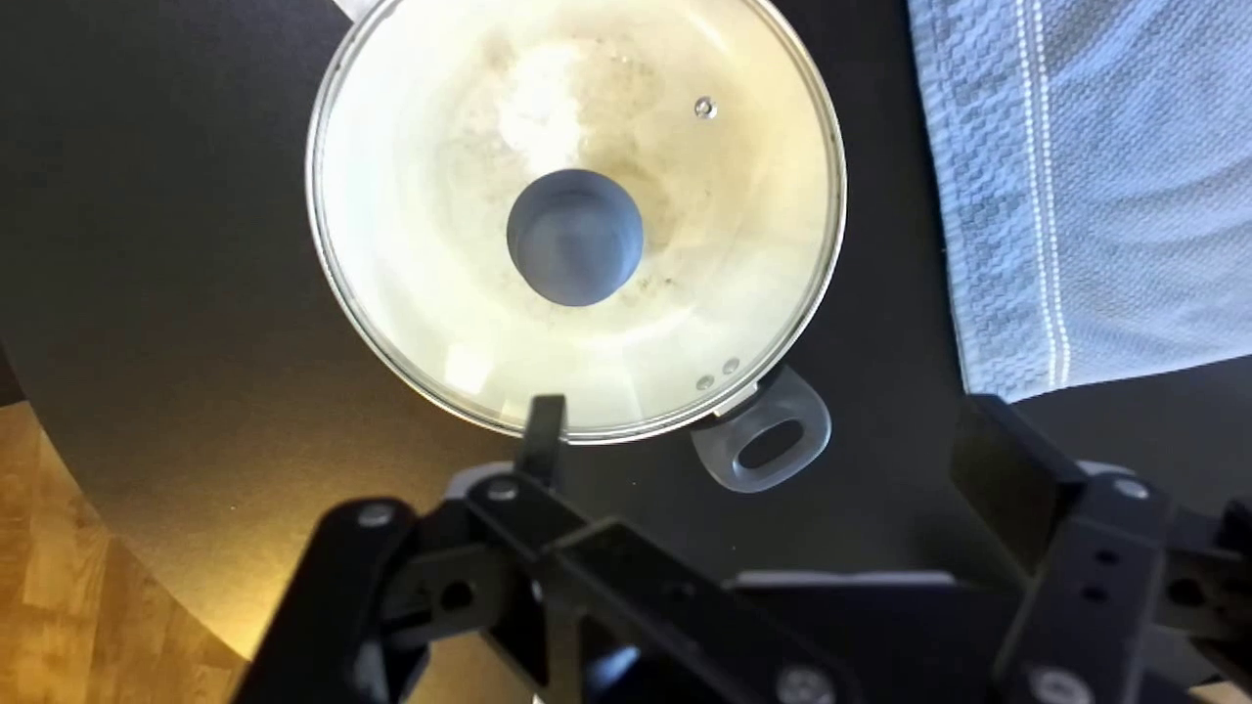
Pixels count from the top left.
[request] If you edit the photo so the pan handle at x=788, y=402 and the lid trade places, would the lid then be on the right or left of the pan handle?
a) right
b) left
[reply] a) right
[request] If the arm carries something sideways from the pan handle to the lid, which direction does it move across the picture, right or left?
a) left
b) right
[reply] a) left
